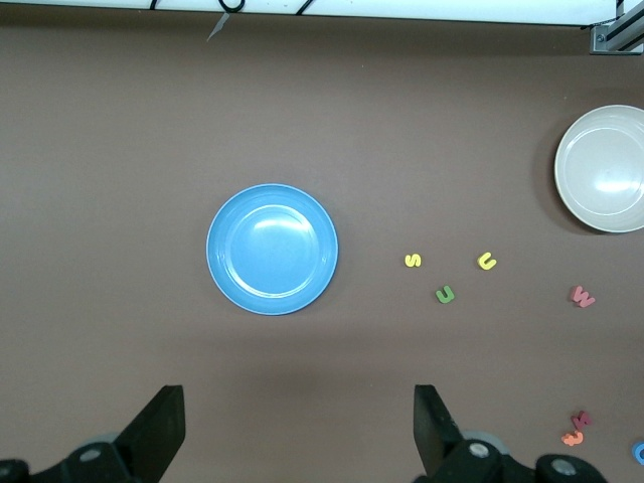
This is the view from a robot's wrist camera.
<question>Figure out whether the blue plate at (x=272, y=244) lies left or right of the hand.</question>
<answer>For alignment with the blue plate at (x=272, y=244), the direction of travel is left.</answer>
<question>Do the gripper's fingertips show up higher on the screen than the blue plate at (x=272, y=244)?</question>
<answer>No.</answer>
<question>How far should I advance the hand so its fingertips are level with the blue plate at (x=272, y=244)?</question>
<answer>The remaining forward travel before the fingers are even with the blue plate at (x=272, y=244) is 17.4 inches.</answer>
